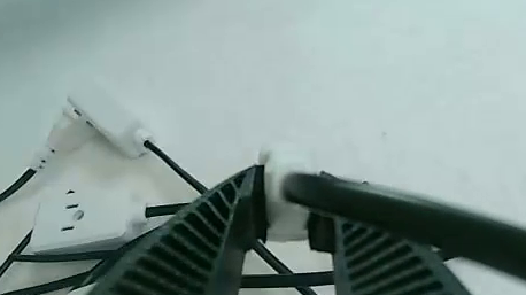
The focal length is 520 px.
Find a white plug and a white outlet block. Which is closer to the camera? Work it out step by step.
White plug: pixel (92, 103), depth: about 28.7 cm
White outlet block: pixel (76, 219), depth: about 25.4 cm
Comparison: 25.4 < 28.7
Answer: white outlet block
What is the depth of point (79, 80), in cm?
34.4
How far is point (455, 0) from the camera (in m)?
0.319
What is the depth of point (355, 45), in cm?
31.4
